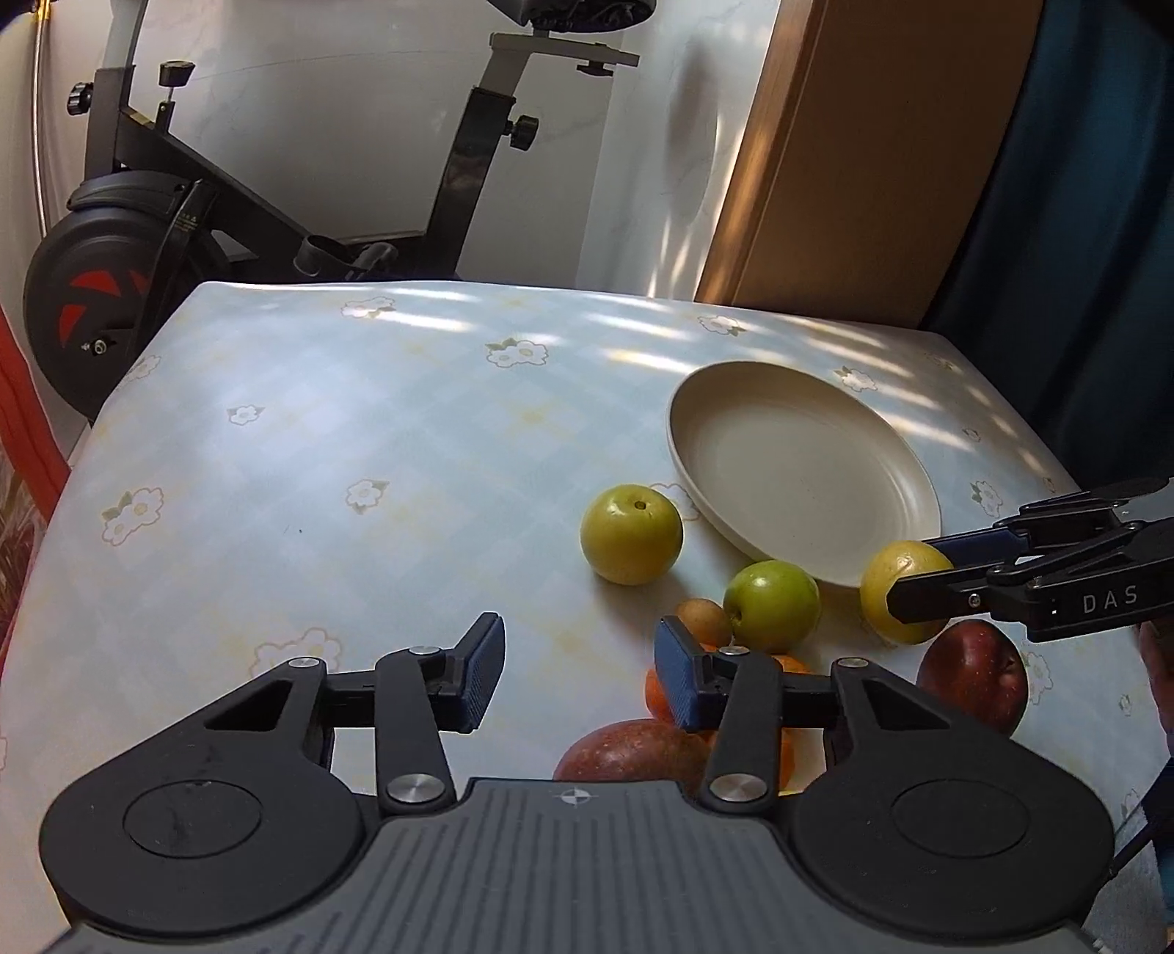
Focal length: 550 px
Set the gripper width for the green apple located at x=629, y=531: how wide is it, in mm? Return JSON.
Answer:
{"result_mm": 47}
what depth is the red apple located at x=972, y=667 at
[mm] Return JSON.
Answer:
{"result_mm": 196}
